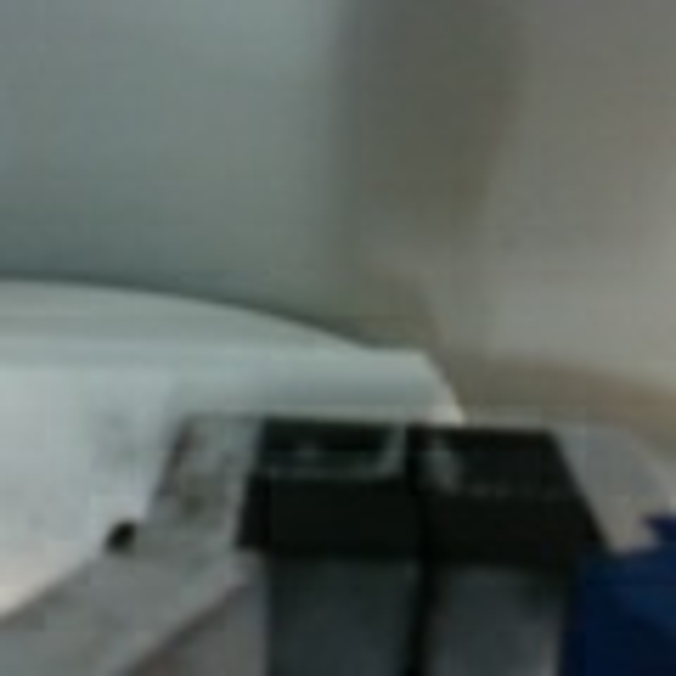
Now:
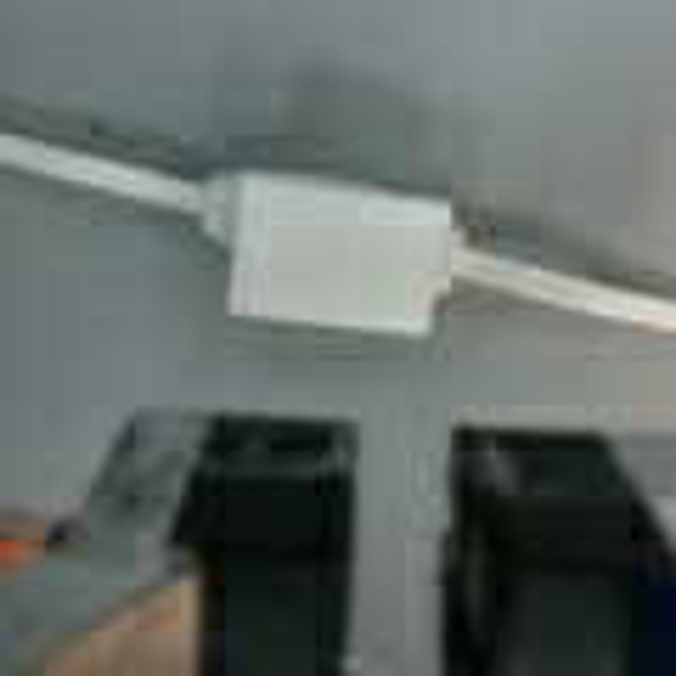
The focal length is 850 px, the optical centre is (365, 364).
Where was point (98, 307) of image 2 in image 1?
out of view
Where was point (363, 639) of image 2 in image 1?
out of view
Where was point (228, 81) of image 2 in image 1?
out of view
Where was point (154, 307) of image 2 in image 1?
out of view
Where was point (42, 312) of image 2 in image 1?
out of view
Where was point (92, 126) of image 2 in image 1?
out of view
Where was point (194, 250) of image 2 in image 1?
out of view
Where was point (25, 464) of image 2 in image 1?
out of view
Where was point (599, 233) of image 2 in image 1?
out of view
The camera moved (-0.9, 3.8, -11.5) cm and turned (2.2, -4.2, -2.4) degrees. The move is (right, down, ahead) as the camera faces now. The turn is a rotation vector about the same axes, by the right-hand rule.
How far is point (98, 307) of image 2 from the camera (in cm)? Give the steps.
In image 1: out of view, so can't triangulate
Estimated depth ≈ 21.7 cm
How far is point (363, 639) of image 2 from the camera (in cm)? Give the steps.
In image 1: out of view, so can't triangulate
Estimated depth ≈ 25.8 cm
